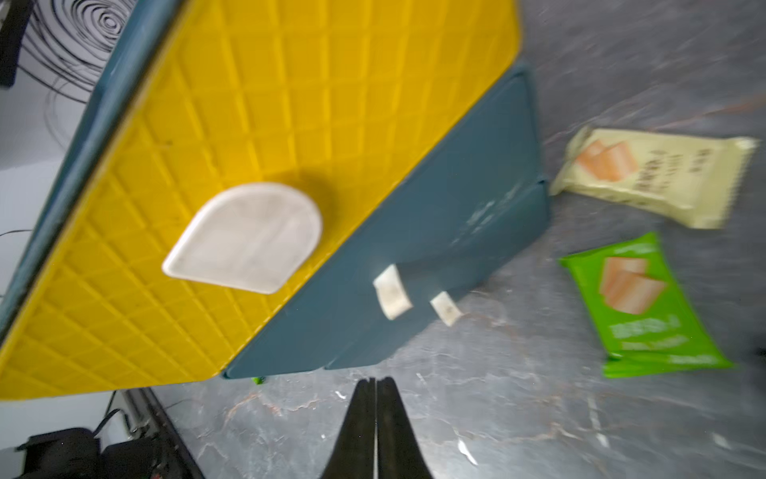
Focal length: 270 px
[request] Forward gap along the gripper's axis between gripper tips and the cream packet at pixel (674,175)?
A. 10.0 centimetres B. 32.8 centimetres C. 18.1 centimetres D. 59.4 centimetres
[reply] A. 10.0 centimetres
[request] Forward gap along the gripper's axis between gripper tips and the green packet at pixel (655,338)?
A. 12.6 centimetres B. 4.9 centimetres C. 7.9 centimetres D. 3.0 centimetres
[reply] B. 4.9 centimetres
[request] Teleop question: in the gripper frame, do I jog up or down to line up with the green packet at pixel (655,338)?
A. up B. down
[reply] B. down
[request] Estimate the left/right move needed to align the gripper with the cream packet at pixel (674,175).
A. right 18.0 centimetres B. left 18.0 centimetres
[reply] A. right 18.0 centimetres
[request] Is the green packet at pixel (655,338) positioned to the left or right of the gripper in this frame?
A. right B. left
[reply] A. right
